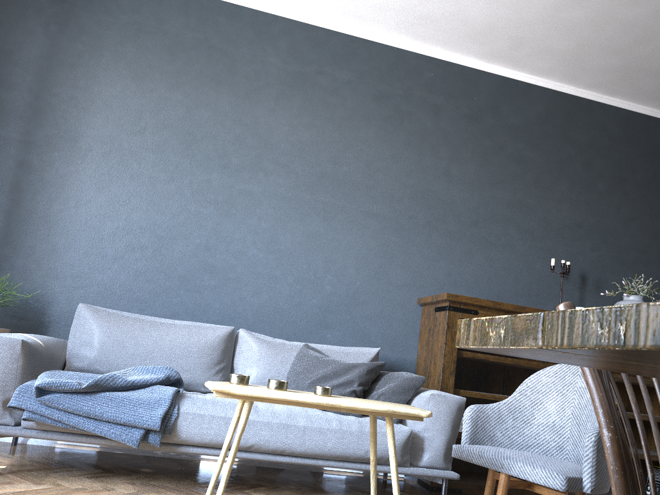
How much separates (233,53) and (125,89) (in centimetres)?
75

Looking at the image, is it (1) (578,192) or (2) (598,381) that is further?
(1) (578,192)

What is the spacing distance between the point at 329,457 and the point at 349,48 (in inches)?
109

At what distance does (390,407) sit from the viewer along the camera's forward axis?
193 centimetres

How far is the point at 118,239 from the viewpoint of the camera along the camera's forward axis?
11.4 ft

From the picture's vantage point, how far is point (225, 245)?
3.61 m

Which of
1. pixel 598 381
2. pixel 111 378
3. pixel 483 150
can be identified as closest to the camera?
pixel 598 381

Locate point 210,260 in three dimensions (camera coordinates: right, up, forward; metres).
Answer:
(-0.75, -0.03, 3.57)

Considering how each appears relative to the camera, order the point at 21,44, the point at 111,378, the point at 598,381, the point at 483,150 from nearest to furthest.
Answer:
the point at 598,381, the point at 111,378, the point at 21,44, the point at 483,150

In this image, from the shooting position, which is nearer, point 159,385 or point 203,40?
point 159,385

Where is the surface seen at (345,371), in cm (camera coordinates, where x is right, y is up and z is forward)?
(8, -60, 299)

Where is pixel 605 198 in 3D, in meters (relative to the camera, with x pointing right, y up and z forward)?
(2.10, 0.44, 4.36)

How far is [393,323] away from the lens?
3.81 metres

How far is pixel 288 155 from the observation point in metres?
3.80

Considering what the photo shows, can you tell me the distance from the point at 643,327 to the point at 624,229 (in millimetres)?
4503

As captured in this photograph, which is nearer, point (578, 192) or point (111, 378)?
point (111, 378)

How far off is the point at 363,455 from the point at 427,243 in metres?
1.72

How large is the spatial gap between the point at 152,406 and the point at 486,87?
128 inches

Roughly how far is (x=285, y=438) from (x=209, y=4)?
113 inches

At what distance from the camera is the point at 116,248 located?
3450mm

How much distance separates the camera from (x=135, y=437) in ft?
7.76

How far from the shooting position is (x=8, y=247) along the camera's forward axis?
3308mm

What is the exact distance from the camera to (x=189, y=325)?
10.5ft
